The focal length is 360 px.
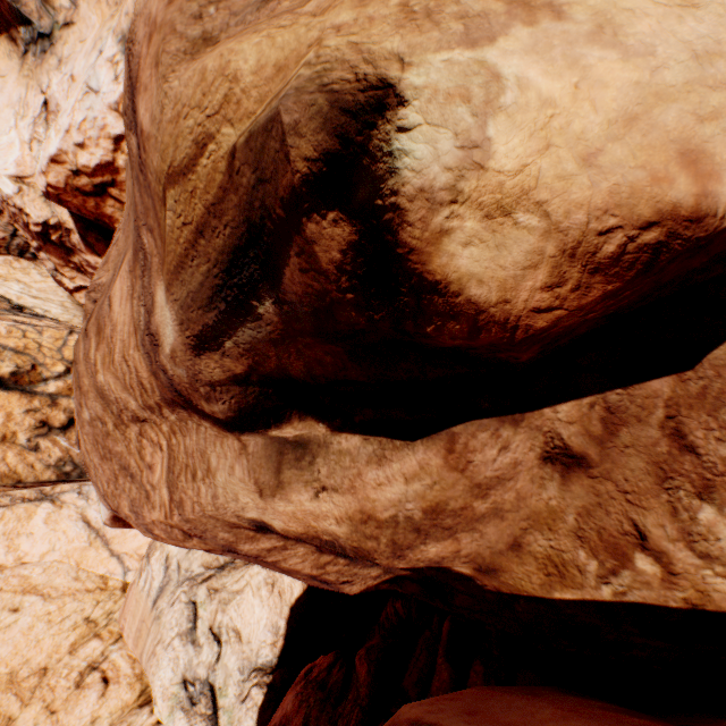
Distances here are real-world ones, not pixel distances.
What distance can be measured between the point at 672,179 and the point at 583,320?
2.44 feet

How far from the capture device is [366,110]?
1.75m

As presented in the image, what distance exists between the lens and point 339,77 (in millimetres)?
1826

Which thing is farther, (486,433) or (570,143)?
(486,433)

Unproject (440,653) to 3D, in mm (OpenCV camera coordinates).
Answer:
(2147, 8041, 10031)

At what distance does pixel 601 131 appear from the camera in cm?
159

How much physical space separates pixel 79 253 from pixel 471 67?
1298 inches

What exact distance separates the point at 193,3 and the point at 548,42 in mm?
3884

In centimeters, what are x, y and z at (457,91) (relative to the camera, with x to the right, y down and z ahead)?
(42, -122, 163)

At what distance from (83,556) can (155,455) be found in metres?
17.9

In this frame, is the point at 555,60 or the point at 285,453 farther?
the point at 285,453

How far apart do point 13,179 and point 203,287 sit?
31855mm

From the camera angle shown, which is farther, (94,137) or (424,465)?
(94,137)

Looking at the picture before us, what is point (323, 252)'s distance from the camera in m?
2.06

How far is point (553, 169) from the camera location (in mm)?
1650

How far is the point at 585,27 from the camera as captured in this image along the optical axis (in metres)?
1.62

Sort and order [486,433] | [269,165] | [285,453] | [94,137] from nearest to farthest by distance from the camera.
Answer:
[269,165]
[486,433]
[285,453]
[94,137]

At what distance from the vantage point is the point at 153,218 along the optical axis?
4.48 m

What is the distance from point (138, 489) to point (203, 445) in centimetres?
213

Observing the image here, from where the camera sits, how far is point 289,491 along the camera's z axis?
190 inches

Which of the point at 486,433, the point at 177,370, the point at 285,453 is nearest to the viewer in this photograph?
the point at 486,433

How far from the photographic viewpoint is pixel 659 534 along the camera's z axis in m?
3.40

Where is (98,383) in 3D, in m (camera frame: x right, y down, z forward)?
(-4.38, 0.35, 6.00)
